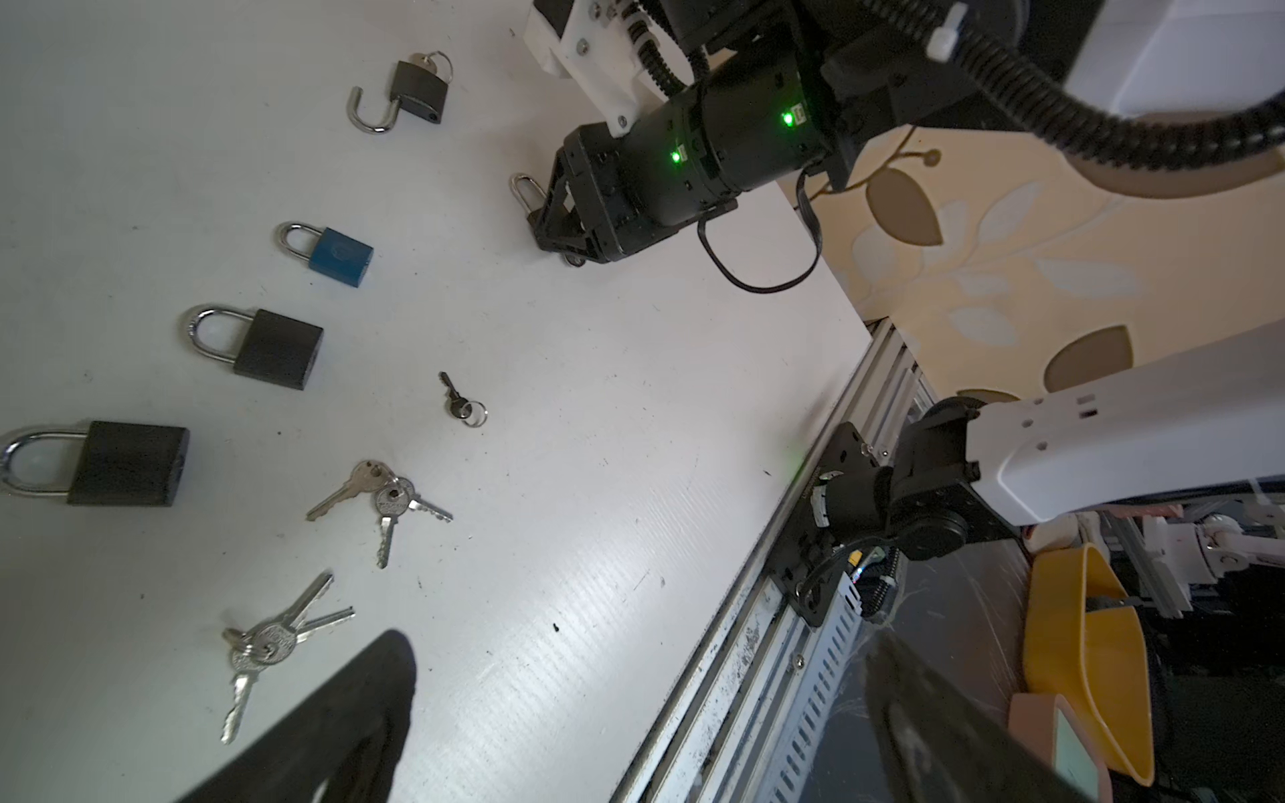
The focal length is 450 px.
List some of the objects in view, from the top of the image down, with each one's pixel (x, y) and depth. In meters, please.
blue padlock: [336, 255]; 0.248 m
silver key: [367, 476]; 0.236 m
silver key: [393, 500]; 0.239 m
silver key: [270, 642]; 0.199 m
yellow plastic bin: [1097, 660]; 0.614 m

